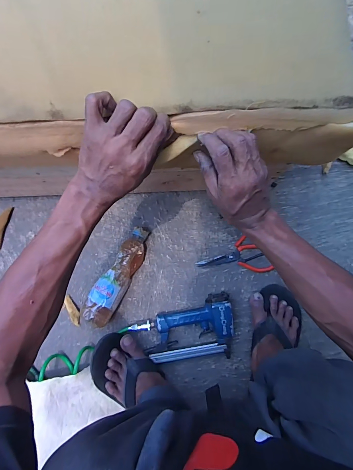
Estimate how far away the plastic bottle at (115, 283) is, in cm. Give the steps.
Opposite edges: (146, 228), (92, 323)
True span ≈ 24.7 cm
Apparent span = sqrt((146 - 92)^2 + (323 - 228)^2) = 109 px
Focal length ≈ 280 px
Distance = focal length * true span / apparent span = 280 * 24.7 / 109 = 63.4 cm
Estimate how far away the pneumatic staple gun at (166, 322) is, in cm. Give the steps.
Opposite edges: (125, 329), (233, 320)
True span ≈ 24.6 cm
Apparent span = sqrt((233 - 125)^2 + (329 - 320)^2) = 108 px
Distance = focal length * true span / apparent span = 280 * 24.6 / 108 = 63.8 cm
